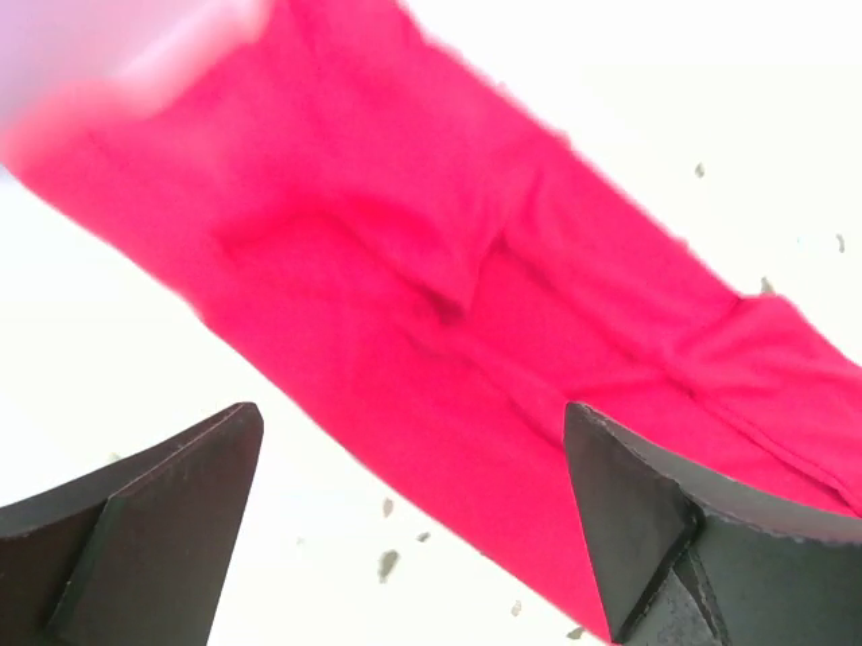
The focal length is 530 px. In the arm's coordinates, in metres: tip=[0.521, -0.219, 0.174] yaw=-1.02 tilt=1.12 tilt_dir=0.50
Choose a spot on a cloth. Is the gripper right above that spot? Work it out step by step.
Cloth: pixel (402, 248)
Spot straight below the gripper: (397, 445)
Error right in the image ≈ 0.001 m
Error up in the image ≈ 0.112 m
Image right, in the arm's axes = (cos(yaw), sin(yaw)) = (cos(-1.02), sin(-1.02)) = (0.523, -0.852)
Image up, in the arm's axes = (-sin(yaw), cos(yaw)) = (0.852, 0.523)
Move = error right * image right + error up * image up = 0.001 * (0.523, -0.852) + 0.112 * (0.852, 0.523) = (0.096, 0.058) m
New position = tip + move = (0.521, -0.219) + (0.096, 0.058) = (0.617, -0.161) m
Length of the move = sqrt(0.096^2 + 0.058^2) = 0.112 m
Lined up (within 0.02 m)? 0.112 >= 0.02, so no
